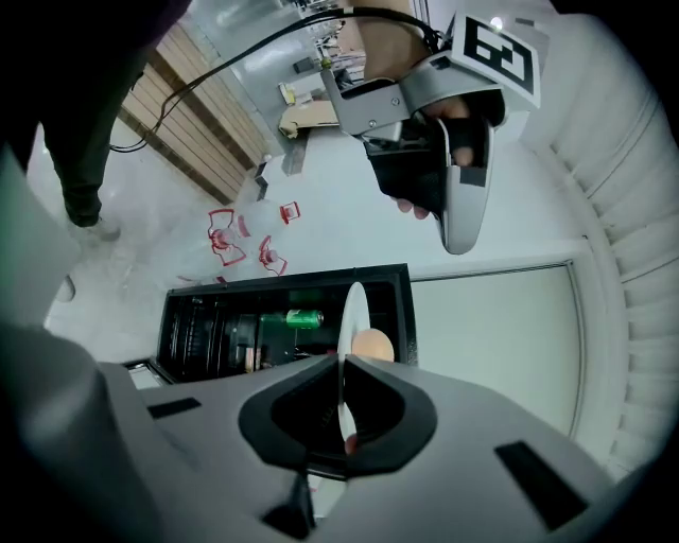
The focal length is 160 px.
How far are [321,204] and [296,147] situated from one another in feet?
2.82

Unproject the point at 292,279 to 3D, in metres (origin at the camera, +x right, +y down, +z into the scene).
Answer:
(-0.122, 0.022, 0.382)

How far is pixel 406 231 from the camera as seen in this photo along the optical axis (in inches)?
34.19

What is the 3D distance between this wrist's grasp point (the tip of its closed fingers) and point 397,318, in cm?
21.8

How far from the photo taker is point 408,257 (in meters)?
0.81

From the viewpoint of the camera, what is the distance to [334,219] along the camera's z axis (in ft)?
3.30

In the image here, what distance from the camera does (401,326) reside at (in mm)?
282

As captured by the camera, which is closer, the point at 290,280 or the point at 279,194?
the point at 290,280

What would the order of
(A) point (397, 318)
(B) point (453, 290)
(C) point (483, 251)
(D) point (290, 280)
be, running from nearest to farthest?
(A) point (397, 318)
(D) point (290, 280)
(C) point (483, 251)
(B) point (453, 290)

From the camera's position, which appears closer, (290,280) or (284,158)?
(290,280)

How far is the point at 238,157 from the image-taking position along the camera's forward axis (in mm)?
866

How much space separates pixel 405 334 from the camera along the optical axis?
10.83 inches

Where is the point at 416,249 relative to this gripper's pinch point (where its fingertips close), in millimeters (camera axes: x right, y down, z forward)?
(406, -165, 705)

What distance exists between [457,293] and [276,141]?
1747mm

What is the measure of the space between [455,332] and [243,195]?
5.676 feet

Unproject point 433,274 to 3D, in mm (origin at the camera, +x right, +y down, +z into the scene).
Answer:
(548, 22, 886)

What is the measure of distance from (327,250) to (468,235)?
34.19 inches

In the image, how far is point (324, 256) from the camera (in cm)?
94.1

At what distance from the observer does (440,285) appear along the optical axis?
0.89 m

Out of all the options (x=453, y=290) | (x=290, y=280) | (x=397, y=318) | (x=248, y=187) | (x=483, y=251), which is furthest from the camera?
(x=248, y=187)

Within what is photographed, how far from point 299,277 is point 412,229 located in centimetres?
74.4

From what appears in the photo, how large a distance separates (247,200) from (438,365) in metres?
1.74

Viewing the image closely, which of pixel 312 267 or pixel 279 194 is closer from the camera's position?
pixel 312 267

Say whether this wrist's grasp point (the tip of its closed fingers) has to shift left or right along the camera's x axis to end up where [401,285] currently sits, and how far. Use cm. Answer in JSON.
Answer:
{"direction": "right", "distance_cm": 12.7}

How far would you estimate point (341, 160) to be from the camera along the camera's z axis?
116.2 centimetres

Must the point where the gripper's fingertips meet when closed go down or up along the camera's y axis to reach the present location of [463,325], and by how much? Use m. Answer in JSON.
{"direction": "down", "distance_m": 0.271}

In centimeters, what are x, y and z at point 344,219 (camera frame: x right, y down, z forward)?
(1.5, -32.8, 99.2)
